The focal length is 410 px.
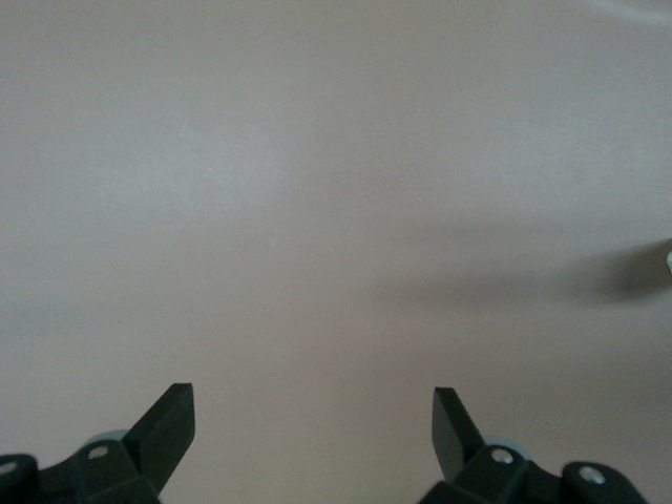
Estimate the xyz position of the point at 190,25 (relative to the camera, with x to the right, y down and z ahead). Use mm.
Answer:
(-204, -316, 553)

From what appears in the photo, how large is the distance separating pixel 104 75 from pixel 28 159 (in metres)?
0.164

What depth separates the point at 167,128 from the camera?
57.3 cm

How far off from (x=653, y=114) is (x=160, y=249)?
0.740 metres

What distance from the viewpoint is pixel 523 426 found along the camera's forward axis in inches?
25.52

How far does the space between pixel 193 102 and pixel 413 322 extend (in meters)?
0.451

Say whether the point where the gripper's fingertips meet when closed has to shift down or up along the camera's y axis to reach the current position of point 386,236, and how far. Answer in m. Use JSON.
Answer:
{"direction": "up", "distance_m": 0.091}

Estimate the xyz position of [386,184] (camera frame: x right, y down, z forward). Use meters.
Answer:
(0.069, -0.104, 0.589)

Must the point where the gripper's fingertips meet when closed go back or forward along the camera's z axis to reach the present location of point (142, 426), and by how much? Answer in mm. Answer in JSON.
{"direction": "back", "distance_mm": 46}

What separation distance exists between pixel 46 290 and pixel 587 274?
0.815 meters

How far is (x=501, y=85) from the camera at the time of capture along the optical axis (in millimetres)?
569

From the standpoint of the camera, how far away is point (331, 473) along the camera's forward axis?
656 millimetres

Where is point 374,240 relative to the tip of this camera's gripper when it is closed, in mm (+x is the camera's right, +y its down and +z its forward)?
(62, -85, 436)

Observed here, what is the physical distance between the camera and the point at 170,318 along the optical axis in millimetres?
613

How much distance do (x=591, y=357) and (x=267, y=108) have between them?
0.620m

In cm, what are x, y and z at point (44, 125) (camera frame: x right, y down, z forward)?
(-41.6, -18.5, 57.0)

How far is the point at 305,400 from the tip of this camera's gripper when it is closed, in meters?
0.502

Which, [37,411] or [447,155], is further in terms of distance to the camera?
[37,411]

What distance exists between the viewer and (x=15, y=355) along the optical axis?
2.030 ft

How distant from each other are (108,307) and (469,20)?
665 millimetres

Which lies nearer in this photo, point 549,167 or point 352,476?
point 549,167

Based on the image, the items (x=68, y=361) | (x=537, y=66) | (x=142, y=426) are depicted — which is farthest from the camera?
(x=68, y=361)

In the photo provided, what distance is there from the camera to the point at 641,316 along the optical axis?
2.046 feet

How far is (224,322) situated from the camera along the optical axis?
0.616 m

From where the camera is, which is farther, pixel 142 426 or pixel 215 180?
pixel 215 180

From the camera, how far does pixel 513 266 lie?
0.608 metres

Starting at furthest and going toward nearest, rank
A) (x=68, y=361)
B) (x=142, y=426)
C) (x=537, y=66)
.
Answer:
(x=68, y=361) → (x=537, y=66) → (x=142, y=426)
